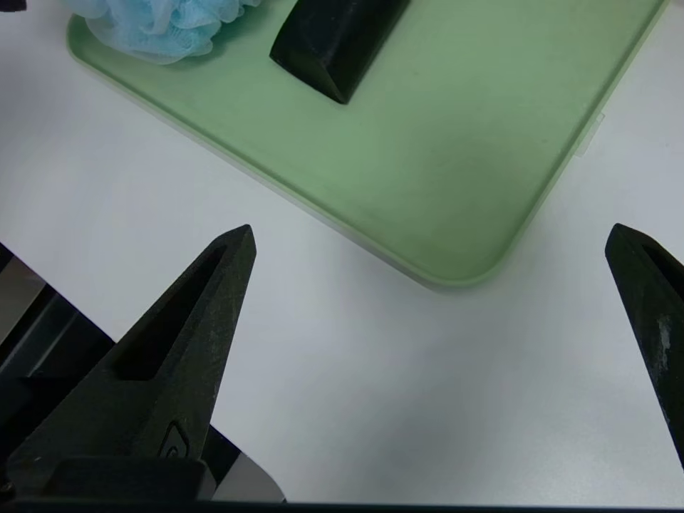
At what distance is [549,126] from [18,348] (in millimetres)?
504

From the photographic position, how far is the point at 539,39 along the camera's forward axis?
0.279m

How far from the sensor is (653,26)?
0.856 feet

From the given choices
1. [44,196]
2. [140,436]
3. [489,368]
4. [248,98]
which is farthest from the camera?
[44,196]

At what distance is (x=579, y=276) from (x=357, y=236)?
0.423 feet

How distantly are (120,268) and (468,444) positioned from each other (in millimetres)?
253

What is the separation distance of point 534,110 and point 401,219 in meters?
0.105

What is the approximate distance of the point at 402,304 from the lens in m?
0.268

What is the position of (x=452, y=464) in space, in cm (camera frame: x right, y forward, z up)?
(6.0, 24.1, -11.2)

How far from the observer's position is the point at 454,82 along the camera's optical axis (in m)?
0.290

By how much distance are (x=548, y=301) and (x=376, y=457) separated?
12.9 cm

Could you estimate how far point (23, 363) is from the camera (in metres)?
0.469

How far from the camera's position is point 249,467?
0.283m

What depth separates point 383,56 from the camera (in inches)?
12.14

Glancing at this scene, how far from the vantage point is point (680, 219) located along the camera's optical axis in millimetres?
235

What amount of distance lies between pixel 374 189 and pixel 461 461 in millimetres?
165

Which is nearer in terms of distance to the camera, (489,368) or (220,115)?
(489,368)

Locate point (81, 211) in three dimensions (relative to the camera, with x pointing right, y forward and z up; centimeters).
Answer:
(-18.5, 35.1, 3.2)

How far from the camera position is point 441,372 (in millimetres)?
253

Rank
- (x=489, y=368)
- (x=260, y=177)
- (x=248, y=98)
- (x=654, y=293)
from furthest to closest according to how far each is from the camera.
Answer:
(x=248, y=98) > (x=260, y=177) > (x=489, y=368) > (x=654, y=293)

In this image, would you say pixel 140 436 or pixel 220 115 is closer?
pixel 140 436

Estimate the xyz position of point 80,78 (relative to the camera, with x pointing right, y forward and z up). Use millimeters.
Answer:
(-203, 382, 139)

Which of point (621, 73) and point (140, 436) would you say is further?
point (621, 73)
